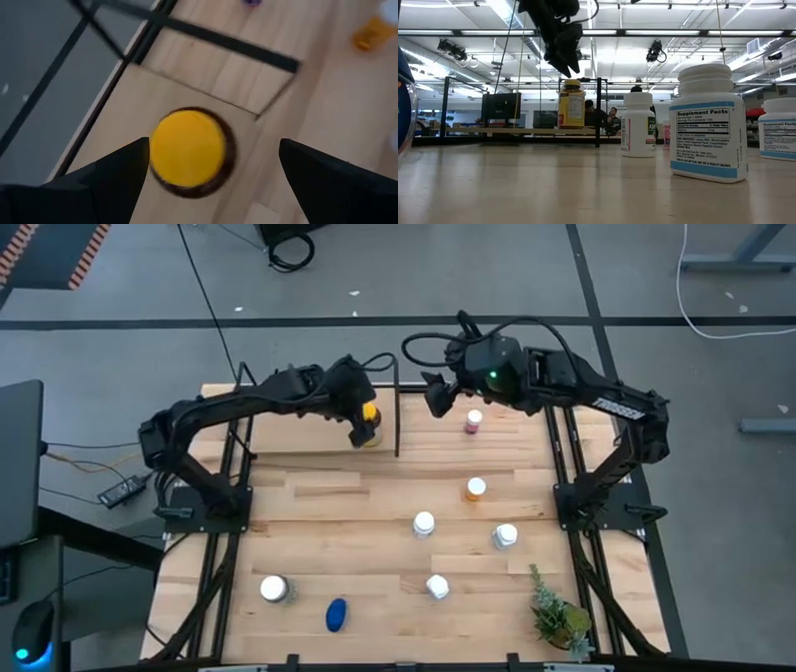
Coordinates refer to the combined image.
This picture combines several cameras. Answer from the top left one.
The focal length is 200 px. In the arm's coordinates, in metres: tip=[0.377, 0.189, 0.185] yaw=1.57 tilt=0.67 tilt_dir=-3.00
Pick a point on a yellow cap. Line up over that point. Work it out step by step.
Yellow cap: at (188, 149)
Going straight down, the gripper lands at: (219, 152)
Offset right in the picture ≈ -0.018 m
Offset up in the picture ≈ 0.002 m
Picture right, in the arm's axes = (cos(yaw), sin(yaw)) = (cos(1.57), sin(1.57)) = (0.001, 1.000)
Picture up, in the arm's axes = (-sin(yaw), cos(yaw)) = (-1.000, 0.001)
Move = offset right × picture right + offset up × picture up = -0.018 × (0.001, 1.000) + 0.002 × (-1.000, 0.001) = (-0.002, -0.018) m
Target = tip + move = (0.377, 0.189) + (-0.002, -0.018) = (0.375, 0.171) m
Length of the move = √((-0.002)² + (-0.018)²) = 0.018 m
Lined up before the move (within 0.02 m)? 0.018 < 0.02, so yes
